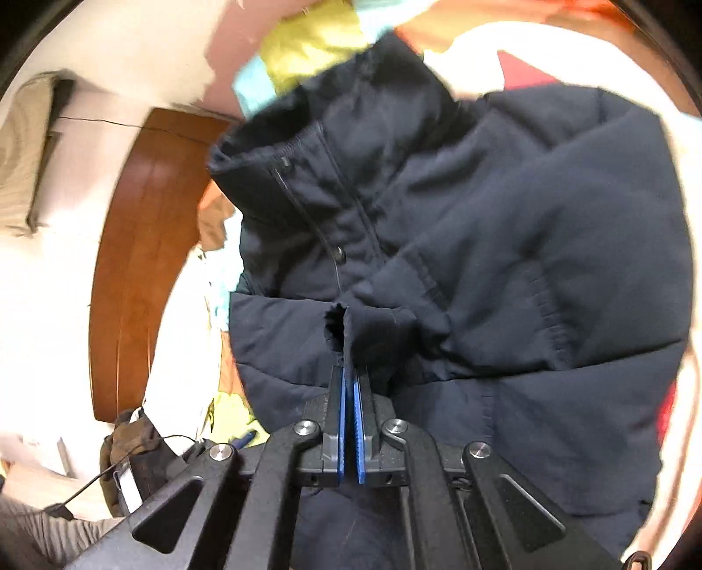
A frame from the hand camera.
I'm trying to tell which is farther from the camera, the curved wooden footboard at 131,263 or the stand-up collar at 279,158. The curved wooden footboard.
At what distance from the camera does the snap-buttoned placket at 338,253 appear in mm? 233 mm.
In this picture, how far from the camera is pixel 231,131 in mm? 216 mm.
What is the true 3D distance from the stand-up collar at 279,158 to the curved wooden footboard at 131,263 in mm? 1029 mm.
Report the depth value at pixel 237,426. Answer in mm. 575 mm.
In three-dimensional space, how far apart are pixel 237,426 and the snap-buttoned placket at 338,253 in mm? 550 mm.
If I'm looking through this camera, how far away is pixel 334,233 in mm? 229 mm.
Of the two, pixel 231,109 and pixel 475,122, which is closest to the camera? Pixel 475,122.
